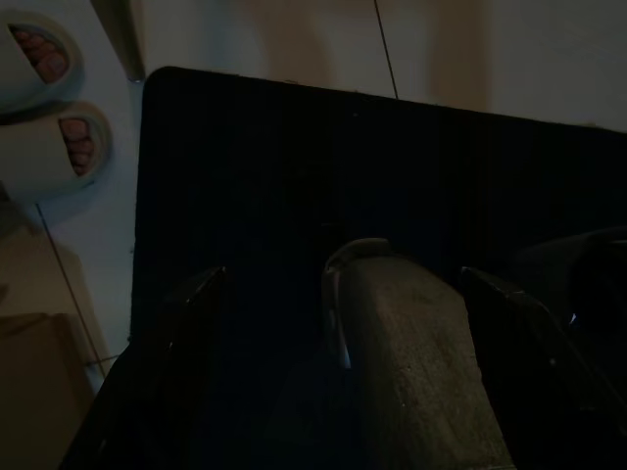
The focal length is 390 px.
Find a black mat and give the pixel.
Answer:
(295, 147)

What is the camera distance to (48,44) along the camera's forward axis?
0.51m

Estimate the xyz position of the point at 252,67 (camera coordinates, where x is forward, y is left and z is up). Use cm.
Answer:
(61.1, 10.0, 26.6)

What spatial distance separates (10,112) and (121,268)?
25.2cm

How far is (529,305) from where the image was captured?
0.08 meters

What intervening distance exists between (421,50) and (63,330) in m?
0.70

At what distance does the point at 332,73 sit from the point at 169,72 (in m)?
0.25

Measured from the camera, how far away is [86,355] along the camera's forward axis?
57.9 centimetres

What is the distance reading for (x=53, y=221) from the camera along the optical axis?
0.55 metres

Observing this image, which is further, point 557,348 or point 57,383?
point 57,383

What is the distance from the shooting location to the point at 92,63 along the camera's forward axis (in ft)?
1.75

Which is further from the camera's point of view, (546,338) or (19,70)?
(19,70)

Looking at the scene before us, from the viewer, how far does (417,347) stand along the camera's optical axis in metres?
0.14

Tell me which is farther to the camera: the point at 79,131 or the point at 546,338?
the point at 79,131

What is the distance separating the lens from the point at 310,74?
2.047 ft

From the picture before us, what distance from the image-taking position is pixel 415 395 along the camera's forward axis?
119 millimetres

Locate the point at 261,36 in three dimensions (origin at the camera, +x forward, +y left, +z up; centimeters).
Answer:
(60.7, 8.6, 31.2)

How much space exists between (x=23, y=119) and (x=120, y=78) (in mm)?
139
